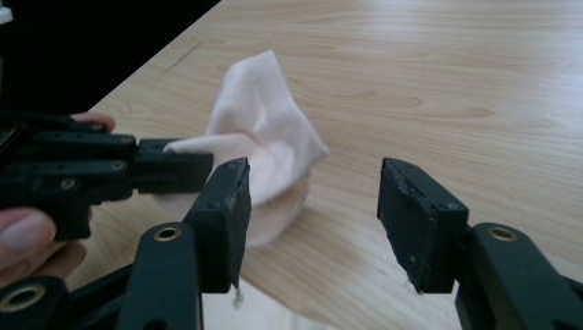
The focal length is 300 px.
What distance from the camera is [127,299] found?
5.1cm

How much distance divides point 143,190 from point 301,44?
10.55 inches

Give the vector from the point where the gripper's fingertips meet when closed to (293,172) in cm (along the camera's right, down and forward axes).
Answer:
(-0.7, -0.2, 4.6)

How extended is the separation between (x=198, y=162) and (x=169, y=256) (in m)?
0.108

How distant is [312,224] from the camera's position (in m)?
0.205

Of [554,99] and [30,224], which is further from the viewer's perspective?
[554,99]

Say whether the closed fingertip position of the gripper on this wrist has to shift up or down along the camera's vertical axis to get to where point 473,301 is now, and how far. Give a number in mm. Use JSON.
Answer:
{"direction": "down", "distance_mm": 24}

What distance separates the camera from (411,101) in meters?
0.247

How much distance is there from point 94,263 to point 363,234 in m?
0.217

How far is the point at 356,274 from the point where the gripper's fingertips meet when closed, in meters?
0.091

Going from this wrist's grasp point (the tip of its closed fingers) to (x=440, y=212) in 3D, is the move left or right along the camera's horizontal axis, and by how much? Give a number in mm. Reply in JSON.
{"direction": "right", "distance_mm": 26}

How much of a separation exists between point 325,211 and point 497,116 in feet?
0.464

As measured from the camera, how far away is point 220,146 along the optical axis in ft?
0.546

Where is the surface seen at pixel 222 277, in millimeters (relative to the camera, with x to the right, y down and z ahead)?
(-17, 28, 73)

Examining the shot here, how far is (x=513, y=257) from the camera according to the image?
6.0cm

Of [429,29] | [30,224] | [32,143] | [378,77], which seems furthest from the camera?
[429,29]

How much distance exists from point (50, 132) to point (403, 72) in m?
0.268

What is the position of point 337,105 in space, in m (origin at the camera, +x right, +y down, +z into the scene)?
(0.042, -0.054, 0.272)

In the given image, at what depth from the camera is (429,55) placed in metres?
0.276

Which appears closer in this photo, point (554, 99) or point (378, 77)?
point (554, 99)

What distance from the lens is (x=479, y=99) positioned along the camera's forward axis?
227 millimetres

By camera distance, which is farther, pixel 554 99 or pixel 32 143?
pixel 554 99

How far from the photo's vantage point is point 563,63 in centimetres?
22.4

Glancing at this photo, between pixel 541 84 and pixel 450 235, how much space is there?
0.726 feet

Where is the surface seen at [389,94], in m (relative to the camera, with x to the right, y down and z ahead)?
(0.086, -0.062, 0.261)

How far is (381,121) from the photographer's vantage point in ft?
0.800

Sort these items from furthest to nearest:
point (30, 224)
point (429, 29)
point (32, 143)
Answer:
1. point (429, 29)
2. point (32, 143)
3. point (30, 224)
